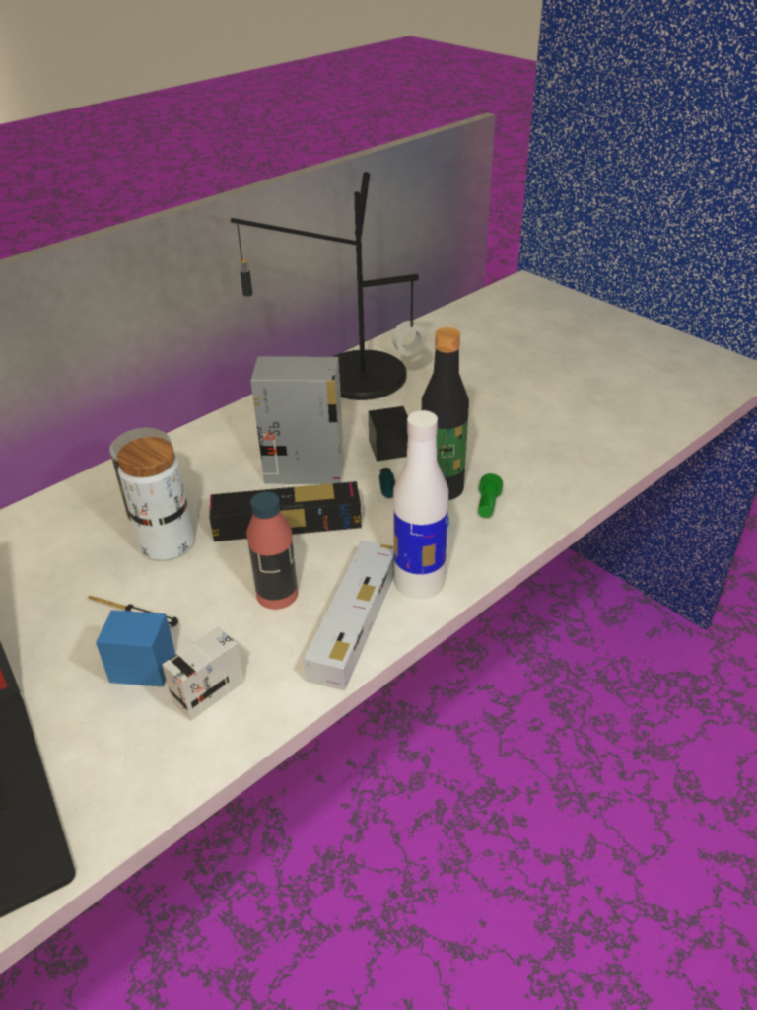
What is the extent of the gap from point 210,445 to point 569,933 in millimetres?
909

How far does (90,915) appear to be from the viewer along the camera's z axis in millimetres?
1310

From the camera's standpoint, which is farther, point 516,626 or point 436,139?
point 516,626

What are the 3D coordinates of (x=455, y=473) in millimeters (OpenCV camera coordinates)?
(101, -40, 1097)

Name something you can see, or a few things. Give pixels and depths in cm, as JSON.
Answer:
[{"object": "box", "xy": [296, 507], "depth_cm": 105.0}, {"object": "battery", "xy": [245, 277], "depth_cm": 117.5}]

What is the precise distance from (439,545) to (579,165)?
0.877 m

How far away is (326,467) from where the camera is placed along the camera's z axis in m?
1.133

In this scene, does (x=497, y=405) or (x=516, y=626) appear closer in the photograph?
(x=497, y=405)

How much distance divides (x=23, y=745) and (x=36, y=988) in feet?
2.098

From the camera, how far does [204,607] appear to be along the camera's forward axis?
97.9 centimetres

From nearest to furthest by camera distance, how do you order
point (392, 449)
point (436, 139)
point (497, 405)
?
point (392, 449)
point (497, 405)
point (436, 139)

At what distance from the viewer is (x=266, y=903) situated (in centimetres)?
131.9

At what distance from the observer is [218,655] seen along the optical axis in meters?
0.841

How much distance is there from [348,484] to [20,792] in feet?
1.678

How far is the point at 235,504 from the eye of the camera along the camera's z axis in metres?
1.056

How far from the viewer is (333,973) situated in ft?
4.067

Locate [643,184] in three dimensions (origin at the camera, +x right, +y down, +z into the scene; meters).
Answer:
(0.438, -0.530, 1.398)

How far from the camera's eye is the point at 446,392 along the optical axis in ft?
3.359
